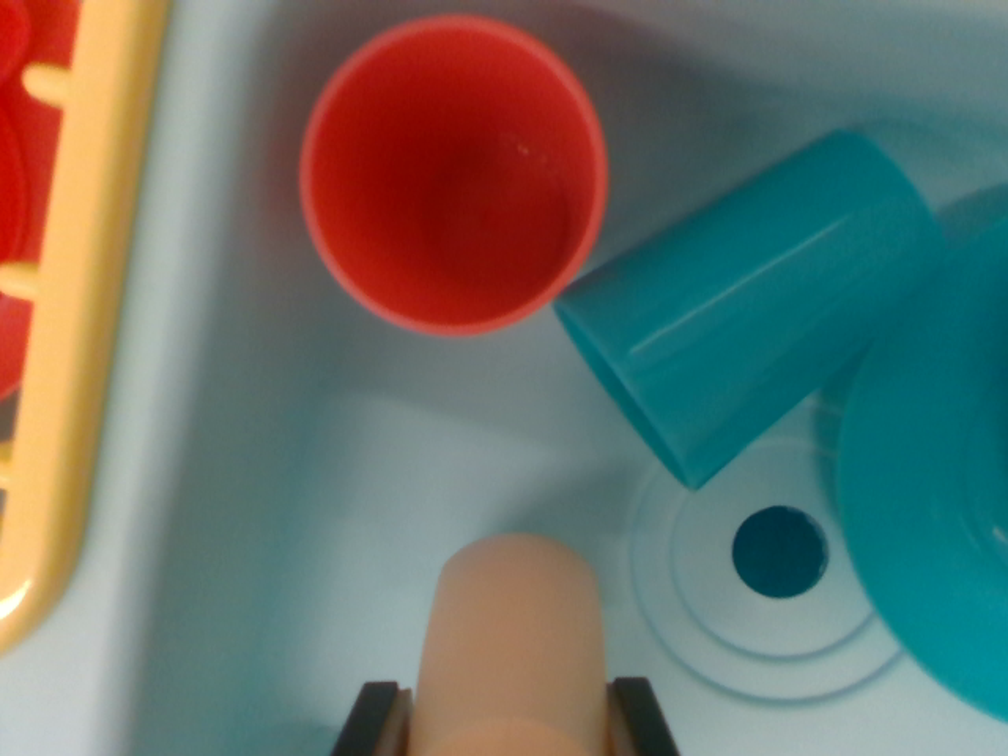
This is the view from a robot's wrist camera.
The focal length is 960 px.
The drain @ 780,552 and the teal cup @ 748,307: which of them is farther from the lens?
The drain

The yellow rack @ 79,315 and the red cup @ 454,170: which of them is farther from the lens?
The red cup

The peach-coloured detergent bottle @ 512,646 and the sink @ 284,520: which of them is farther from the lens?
The sink

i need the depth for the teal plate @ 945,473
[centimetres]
17.4cm

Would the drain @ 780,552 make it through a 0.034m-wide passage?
Yes

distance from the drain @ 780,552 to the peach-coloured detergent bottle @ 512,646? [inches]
2.9in

